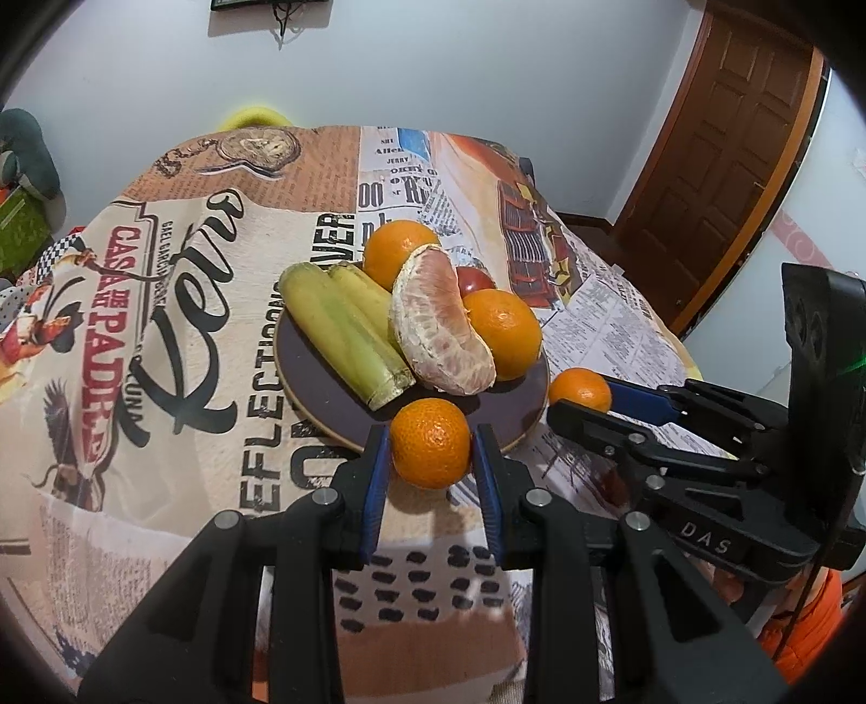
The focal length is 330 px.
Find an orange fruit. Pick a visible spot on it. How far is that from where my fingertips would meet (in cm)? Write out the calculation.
Where the fingertips would meet: at (433, 436), depth ≈ 13.1 cm
Orange fruit: at (428, 431), depth ≈ 11.5 cm
Forward = object depth - fingertip depth = 11.5 - 13.1 = -1.6 cm
Right of the fingertips ≈ -0.2 cm
Down from the fingertips ≈ -0.6 cm
Total distance = sqrt(forward^2 + right^2 + down^2) = sqrt((-1.6)^2 + (-0.2)^2 + (-0.6)^2) = 1.7 cm
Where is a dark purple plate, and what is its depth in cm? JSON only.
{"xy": [512, 406], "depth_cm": 21.7}
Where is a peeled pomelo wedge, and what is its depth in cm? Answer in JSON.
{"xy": [443, 350], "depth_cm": 17.3}
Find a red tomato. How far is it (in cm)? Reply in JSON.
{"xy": [470, 279], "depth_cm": 24.5}
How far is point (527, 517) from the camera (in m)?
0.07
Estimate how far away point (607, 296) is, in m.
0.35
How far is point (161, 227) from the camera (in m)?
0.25
